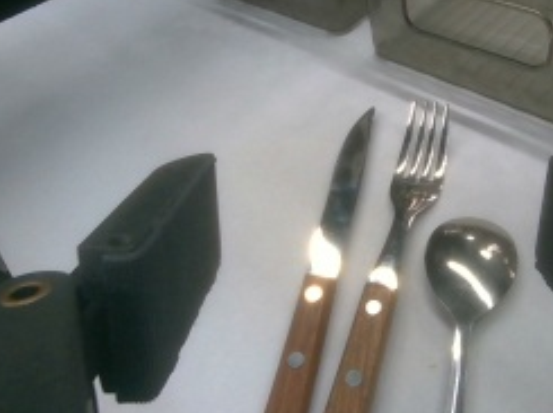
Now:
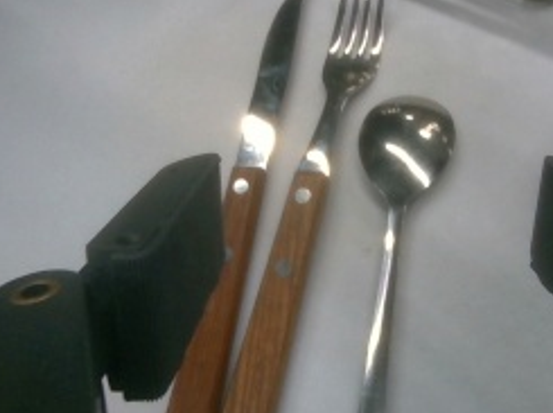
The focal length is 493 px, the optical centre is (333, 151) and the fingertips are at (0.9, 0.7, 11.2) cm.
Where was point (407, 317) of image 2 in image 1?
out of view
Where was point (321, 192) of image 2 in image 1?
[391, 305]
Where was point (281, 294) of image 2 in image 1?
[350, 405]
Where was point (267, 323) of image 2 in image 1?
out of view
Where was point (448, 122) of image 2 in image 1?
[509, 245]
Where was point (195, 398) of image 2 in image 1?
out of view
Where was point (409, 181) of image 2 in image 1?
[474, 301]
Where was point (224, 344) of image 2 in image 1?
out of view
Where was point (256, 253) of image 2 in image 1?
[326, 361]
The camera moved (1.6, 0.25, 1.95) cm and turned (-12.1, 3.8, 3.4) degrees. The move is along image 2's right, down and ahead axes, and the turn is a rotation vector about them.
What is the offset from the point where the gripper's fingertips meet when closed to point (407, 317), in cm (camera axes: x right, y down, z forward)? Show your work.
In image 1: out of view, so can't triangulate
Depth ≈ 16.3 cm
Right of the camera = (x − centre x) × depth ÷ focal length = (407 − 333) × 16.3 ÷ 493 = 2.4 cm
Down from the camera = (y − centre y) × depth ÷ focal length = (317 − 151) × 16.3 ÷ 493 = 5.5 cm
Offset = (right, down, depth) − fingertips = (2.4, 5.5, 16.3) − (0.9, 0.7, 11.2) = (1.5, 4.8, 5.1) cm
Would closing now pinch that exact spot? no
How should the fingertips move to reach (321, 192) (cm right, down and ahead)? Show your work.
In image 1: (391, 305)
Lens distortion: small
Corrected for the turn = (391, 305) rotated by (12.1, -3.8, -3.4) degrees = (362, 193)
Disparity in x = 362 − 321 = 41 px
Pixels from centre = 362 − 333 = 29 px
Depth = (focal length × move right − pixels from centre × move ahead) ÷ disparity = (493 × 1.6 − 29 × 1.95) ÷ 41 = (788.8 − 56.55) ÷ 41 = 732.25 ÷ 41 = 17.9 cm
Right of the camera = (x − centre x) × depth ÷ focal length = (321 − 333) × 17.9 ÷ 493 = -0.4 cm
Down from the camera = (y − centre y) × depth ÷ focal length = (192 − 151) × 17.9 ÷ 493 = 1.5 cm
Offset = (right, down, depth) − fingertips = (-0.4, 1.5, 17.9) − (0.9, 0.7, 11.2) = (-1.3, 0.8, 6.7) cm
Would closing now pinch that exact spot? no
